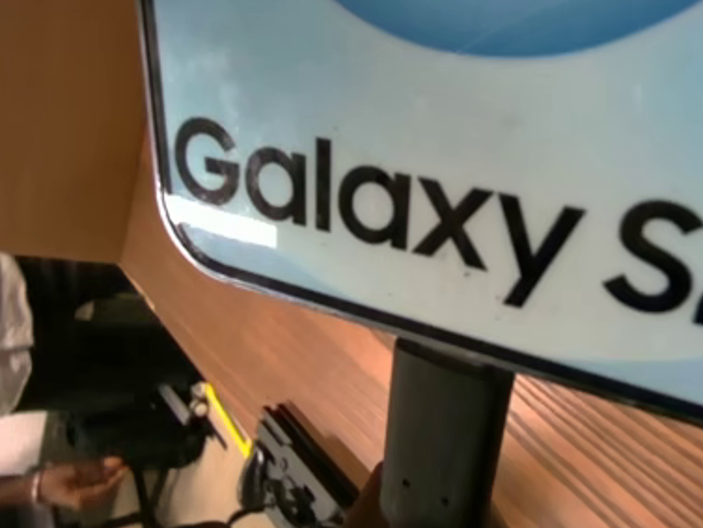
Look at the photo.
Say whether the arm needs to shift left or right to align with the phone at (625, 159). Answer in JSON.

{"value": "right"}

